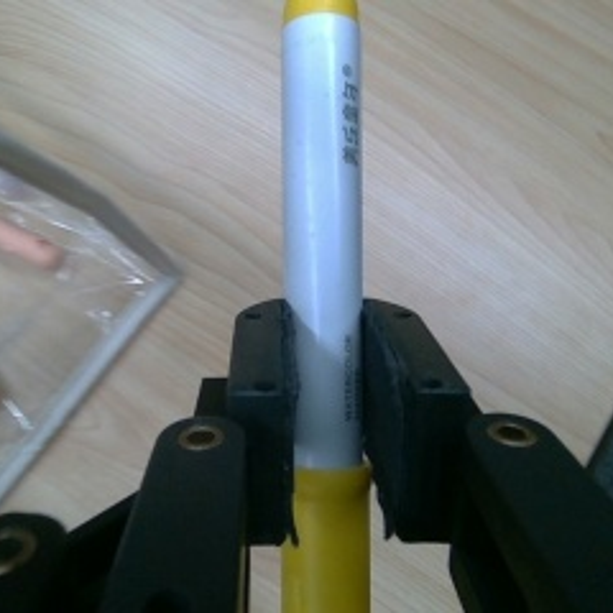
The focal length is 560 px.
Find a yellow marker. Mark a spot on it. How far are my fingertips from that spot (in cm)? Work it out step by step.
Where the fingertips would meet: at (321, 338), depth ~ 11.2 cm
Yellow marker: at (325, 565), depth ~ 9.5 cm
Ahead = object depth - fingertip depth = 9.5 - 11.2 = -1.7 cm
Right of the fingertips ~ -0.1 cm
Down from the fingertips ~ 3.8 cm
Distance = sqrt(ahead**2 + right**2 + down**2) = sqrt((-1.7)**2 + (-0.1)**2 + 3.8**2) = 4.2 cm
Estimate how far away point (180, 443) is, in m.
0.070
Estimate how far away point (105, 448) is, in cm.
27.9
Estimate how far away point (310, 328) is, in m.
0.099
